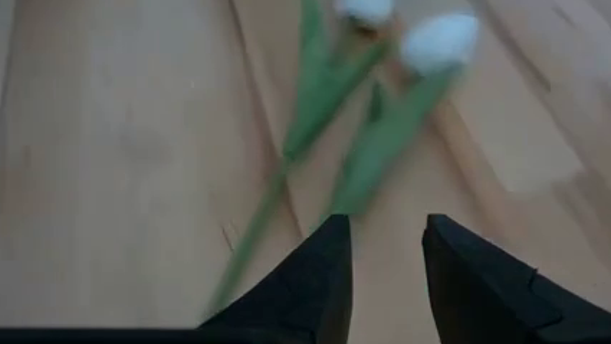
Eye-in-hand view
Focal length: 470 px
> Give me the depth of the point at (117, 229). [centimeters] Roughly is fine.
22
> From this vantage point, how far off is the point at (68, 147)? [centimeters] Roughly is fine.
25
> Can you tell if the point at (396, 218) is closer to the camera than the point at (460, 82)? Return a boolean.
true
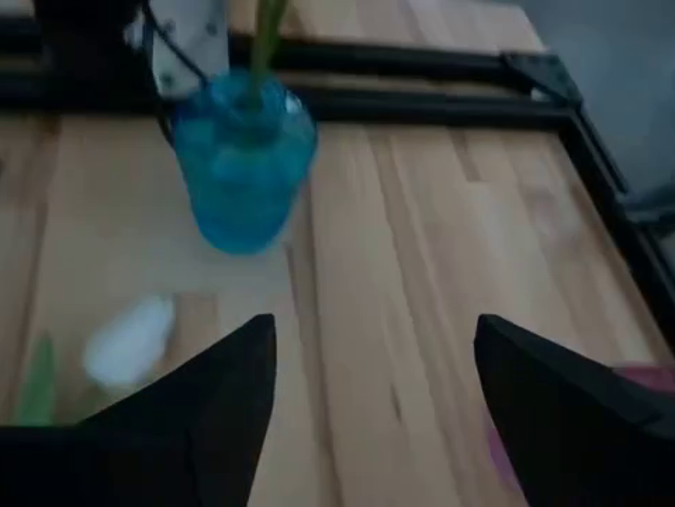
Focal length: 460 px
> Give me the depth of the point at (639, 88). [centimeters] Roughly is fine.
203
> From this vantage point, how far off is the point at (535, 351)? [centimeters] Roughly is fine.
8
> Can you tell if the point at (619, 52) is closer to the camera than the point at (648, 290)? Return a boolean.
false
